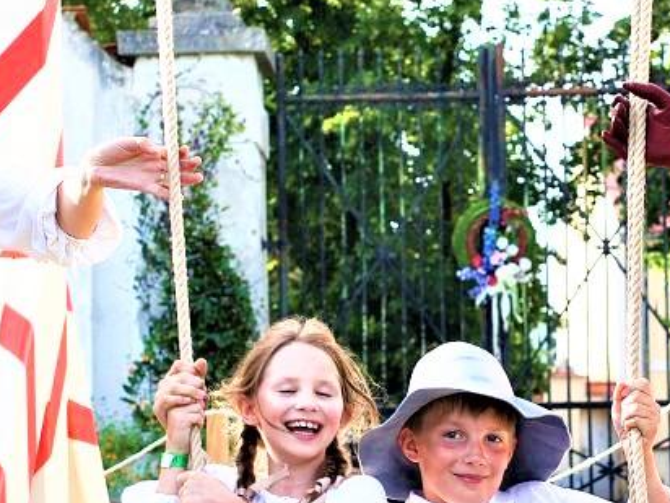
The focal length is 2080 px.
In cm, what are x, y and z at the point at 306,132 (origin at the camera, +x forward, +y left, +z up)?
(1011, 14, 57)

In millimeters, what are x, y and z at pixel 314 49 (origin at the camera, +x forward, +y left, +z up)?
(18555, 177, 1789)

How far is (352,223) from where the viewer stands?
10.7m

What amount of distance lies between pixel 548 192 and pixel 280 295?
4.96 feet

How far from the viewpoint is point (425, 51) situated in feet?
58.1

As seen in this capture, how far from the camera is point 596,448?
36.9ft

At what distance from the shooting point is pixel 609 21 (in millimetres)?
14458

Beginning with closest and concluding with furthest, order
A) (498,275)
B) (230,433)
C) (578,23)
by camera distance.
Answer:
(230,433), (498,275), (578,23)

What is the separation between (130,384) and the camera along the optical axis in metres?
9.85

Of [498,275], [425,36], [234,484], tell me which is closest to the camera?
[234,484]

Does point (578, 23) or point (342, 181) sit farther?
point (578, 23)

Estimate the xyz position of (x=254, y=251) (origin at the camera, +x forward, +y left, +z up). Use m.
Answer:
(9.78, 0.37, 0.00)

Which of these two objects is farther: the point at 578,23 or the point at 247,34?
the point at 578,23

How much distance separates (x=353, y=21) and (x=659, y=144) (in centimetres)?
1595

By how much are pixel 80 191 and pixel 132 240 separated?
264 inches

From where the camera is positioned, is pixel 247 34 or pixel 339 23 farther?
pixel 339 23

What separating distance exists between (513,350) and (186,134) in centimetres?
190

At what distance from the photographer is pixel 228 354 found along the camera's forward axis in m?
9.71

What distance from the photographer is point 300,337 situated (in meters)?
3.51

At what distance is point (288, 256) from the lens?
974cm

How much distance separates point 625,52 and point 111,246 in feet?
29.5

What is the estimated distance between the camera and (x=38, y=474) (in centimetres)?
337

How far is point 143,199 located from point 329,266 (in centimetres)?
108
